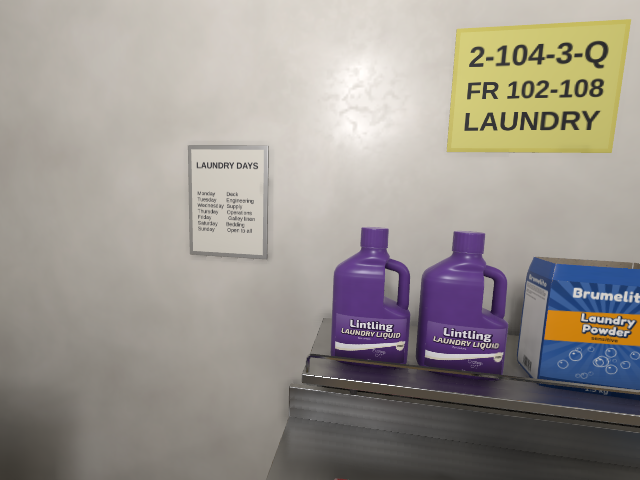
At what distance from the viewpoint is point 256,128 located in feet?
2.72

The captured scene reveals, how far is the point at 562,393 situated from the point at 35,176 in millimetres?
1541

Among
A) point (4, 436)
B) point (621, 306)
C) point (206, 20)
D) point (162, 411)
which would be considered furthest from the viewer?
point (4, 436)

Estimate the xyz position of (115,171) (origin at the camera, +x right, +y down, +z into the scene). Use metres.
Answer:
(-0.647, -0.217, 0.914)

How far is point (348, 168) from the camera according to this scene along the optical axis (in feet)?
2.63

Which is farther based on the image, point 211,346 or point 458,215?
point 211,346

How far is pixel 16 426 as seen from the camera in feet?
3.59

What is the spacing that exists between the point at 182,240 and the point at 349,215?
52.6 centimetres

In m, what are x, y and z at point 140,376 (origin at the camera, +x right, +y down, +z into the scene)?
(-0.612, 0.465, 0.983)

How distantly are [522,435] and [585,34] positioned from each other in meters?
1.02

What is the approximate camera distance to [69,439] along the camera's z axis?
1.06 meters

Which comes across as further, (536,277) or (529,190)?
(529,190)

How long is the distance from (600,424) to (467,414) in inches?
13.14

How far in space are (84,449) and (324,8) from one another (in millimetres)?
1660

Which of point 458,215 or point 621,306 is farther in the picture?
point 458,215

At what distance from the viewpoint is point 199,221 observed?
879 mm

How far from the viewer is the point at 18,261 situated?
3.314ft

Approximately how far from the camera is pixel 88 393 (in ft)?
3.36

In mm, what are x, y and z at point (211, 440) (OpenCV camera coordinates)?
(-364, 672, 967)

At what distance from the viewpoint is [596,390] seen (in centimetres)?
53.0

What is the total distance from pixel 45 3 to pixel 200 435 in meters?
1.46

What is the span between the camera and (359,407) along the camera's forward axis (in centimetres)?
85.0

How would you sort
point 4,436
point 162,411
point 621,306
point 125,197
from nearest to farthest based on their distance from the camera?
point 621,306 → point 125,197 → point 162,411 → point 4,436
